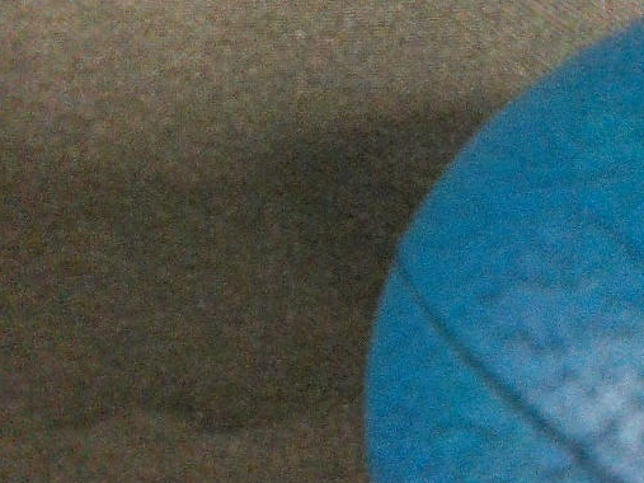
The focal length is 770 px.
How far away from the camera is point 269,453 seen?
0.311 ft

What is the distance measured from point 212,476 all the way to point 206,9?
57 millimetres

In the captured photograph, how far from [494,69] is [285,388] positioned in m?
0.05

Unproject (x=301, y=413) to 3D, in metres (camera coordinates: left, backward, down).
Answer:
(0.002, -0.095, 0.021)

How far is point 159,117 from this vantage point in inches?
3.76

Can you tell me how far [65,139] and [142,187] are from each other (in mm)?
11

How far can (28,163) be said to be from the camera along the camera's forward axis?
0.10 m

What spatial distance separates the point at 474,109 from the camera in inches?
3.73

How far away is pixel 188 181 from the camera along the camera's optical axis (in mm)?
95

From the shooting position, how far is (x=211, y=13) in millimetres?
95

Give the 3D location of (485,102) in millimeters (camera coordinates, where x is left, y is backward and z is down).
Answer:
(-20, -95, -17)

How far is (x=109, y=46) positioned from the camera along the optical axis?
9.6 centimetres

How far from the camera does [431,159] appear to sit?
0.312 ft

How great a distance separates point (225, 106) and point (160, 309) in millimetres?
26

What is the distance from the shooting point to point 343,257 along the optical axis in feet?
0.31

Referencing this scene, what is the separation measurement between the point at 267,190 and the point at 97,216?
0.02 metres

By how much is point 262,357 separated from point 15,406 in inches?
1.20

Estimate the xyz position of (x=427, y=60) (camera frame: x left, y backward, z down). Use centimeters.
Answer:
(-1.3, -9.5, -2.2)
